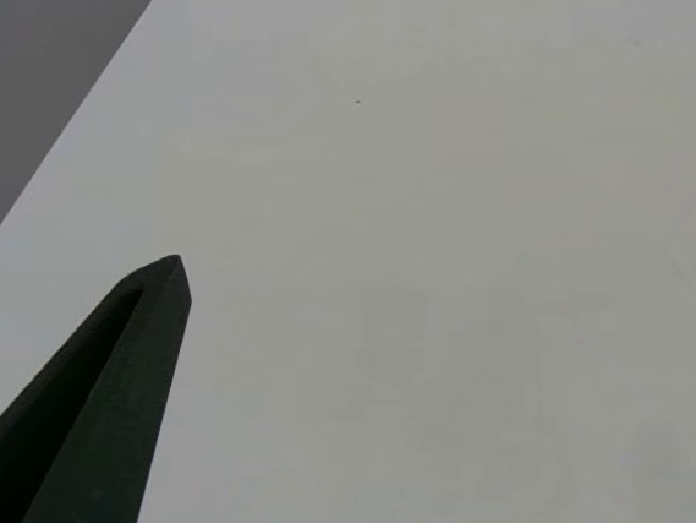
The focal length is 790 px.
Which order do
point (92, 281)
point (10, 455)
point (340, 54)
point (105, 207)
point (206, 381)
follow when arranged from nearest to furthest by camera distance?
point (10, 455), point (206, 381), point (92, 281), point (105, 207), point (340, 54)

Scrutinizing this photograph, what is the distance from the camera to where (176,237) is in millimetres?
429

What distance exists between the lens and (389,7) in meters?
0.62

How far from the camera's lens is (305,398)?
344mm

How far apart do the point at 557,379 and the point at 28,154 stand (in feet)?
2.27

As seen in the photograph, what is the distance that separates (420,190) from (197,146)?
0.456 ft

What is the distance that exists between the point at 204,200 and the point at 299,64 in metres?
0.15

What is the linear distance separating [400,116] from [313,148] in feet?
0.21

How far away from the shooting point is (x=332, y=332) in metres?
0.37

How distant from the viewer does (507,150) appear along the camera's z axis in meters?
0.48

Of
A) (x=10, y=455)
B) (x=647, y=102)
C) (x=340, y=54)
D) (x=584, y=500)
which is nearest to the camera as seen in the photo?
(x=10, y=455)

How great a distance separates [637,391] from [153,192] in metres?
0.28

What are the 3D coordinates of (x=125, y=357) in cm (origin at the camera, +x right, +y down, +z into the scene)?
(-2.6, 1.2, 9.8)

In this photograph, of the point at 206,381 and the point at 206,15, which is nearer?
the point at 206,381

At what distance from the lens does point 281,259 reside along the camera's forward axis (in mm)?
412

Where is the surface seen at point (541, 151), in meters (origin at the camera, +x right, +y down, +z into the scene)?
(0.118, -0.067, 0.475)

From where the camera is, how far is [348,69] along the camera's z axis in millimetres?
550

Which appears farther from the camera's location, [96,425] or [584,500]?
[584,500]

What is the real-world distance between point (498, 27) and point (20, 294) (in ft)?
1.25

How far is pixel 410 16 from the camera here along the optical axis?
60.7 centimetres

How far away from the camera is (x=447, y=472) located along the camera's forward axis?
0.31 metres

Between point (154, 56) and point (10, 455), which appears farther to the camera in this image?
point (154, 56)

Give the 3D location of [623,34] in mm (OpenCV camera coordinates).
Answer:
(206, -169, 580)
